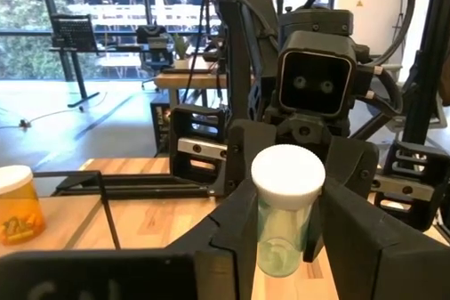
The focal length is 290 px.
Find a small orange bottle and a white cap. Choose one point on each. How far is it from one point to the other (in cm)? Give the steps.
Small orange bottle: at (3, 187), depth ≈ 25.9 cm
White cap: at (287, 167), depth ≈ 10.1 cm
Offset in the image plane ≈ 24.6 cm
Depth offset = 25.9 - 10.1 = 15.8 cm
Distance = sqrt(offset in the image plane^2 + depth offset^2) = sqrt(24.6^2 + 15.8^2) = 29.2 cm
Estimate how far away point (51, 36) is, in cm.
371.9
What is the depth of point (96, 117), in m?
3.375
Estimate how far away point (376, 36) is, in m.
4.358
